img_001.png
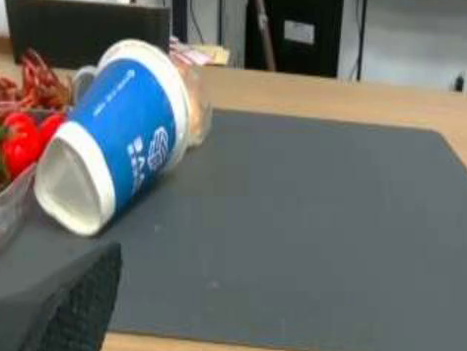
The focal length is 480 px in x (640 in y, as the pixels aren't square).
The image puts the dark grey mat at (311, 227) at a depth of 344 mm.
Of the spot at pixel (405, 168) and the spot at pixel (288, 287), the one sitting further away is the spot at pixel (405, 168).
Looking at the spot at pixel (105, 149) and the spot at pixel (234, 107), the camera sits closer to the spot at pixel (105, 149).
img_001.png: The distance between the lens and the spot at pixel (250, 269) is 295 mm.
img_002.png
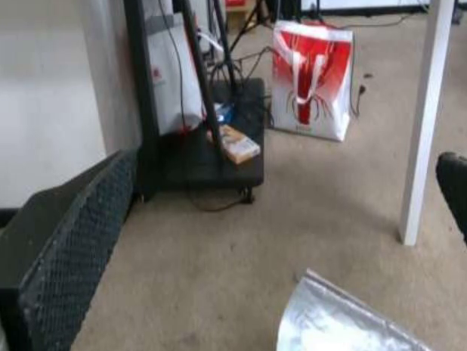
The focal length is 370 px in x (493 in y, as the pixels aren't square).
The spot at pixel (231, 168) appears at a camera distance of 1098 mm.
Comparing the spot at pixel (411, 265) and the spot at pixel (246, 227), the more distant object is the spot at pixel (246, 227).
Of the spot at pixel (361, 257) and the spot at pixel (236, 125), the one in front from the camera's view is the spot at pixel (361, 257).
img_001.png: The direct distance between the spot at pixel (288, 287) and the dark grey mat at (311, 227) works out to 71 mm.
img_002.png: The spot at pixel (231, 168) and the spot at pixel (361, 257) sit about 414 mm from each other.
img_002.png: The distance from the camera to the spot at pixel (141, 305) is 855 mm.
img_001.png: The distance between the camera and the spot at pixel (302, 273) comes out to 293 mm.
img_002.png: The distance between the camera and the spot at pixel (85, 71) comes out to 907 mm.
